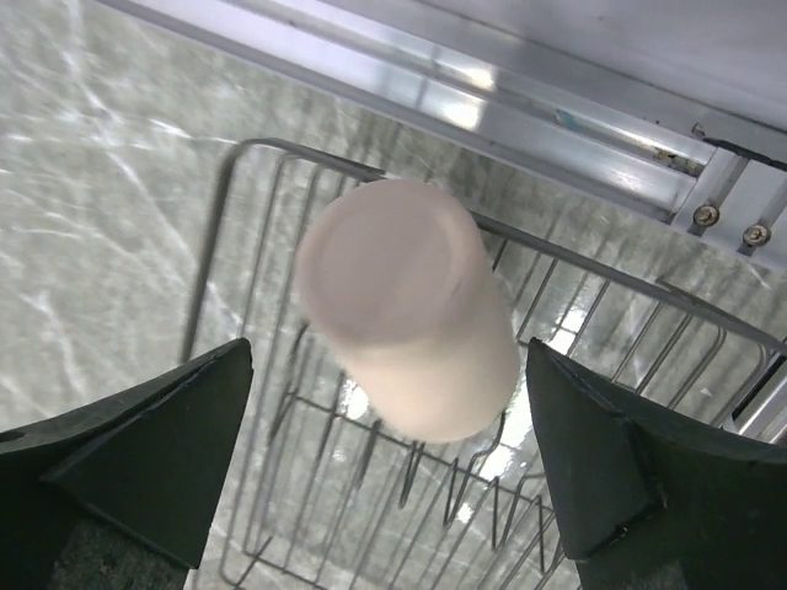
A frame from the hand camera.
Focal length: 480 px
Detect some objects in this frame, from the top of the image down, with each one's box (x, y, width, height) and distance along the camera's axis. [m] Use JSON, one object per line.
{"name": "silver metal frame", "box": [101, 0, 686, 270], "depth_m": 0.266}
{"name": "black wire dish rack", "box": [182, 139, 603, 451], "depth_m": 0.413}
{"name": "silver metal frame", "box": [182, 139, 605, 450], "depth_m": 0.437}
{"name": "pale pink cup", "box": [295, 179, 225, 263], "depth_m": 0.155}

